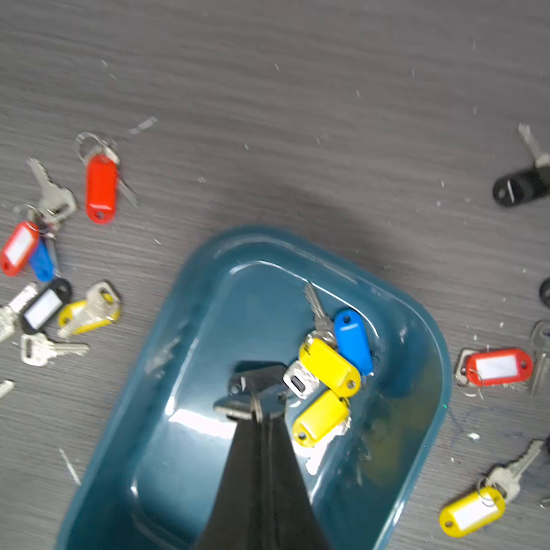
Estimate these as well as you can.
### Turning the picture 90 degrees anticlockwise into portrait, which half would hold the red tag near 508,365, the bottom or top?
(A) top (B) bottom
(A)

### Suppose someone pokes the silver key near 40,350 so it slides right in the picture; does it go toward the centre or away from the centre of the frame?
(A) toward the centre (B) away from the centre
(A)

### Which way in the image should the red tag near 508,365 be dragged so it ends up nearer the silver key near 40,350, left or right?
(A) right (B) left
(B)

